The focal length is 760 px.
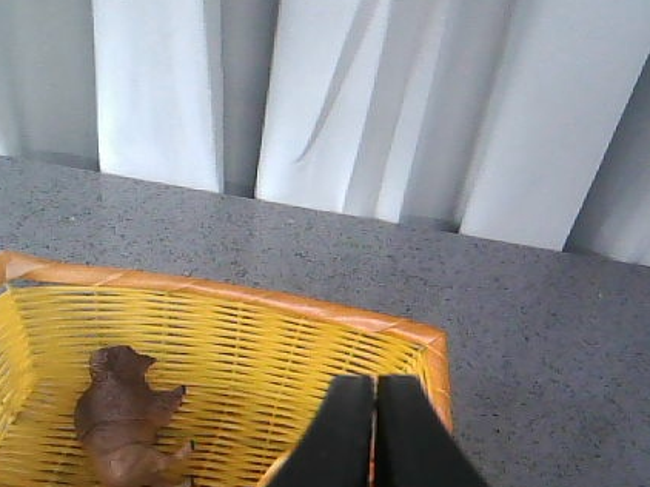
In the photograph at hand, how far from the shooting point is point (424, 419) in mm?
94

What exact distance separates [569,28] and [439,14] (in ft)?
0.297

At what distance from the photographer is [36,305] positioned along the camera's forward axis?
47.1 centimetres

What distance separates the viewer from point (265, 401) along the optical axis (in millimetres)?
494

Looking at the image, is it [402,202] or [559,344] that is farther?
[402,202]

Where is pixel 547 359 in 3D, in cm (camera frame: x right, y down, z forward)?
(17.1, 9.0, 57.5)

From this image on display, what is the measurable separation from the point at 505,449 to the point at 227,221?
0.284m

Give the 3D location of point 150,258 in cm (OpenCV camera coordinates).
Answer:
(-13.3, 1.1, 58.9)

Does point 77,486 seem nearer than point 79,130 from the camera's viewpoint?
Yes

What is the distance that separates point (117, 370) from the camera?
1.494 feet

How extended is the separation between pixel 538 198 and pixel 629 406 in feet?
0.598

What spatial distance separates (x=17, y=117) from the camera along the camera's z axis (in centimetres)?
64.5

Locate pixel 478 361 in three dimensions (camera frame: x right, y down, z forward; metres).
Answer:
(0.115, 0.089, 0.563)

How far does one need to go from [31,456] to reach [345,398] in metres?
0.392

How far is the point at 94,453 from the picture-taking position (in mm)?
434

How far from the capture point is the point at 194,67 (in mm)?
567

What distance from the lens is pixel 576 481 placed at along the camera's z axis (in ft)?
1.637

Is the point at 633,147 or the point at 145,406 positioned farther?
the point at 633,147

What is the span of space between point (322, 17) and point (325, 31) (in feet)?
0.034

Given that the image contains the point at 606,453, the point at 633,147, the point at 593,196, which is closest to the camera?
the point at 606,453

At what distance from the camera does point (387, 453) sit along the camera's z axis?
8.7 centimetres

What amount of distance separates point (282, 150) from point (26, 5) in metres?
0.213

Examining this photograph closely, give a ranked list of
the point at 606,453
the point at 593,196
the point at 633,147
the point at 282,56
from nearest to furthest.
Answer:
the point at 606,453, the point at 282,56, the point at 633,147, the point at 593,196
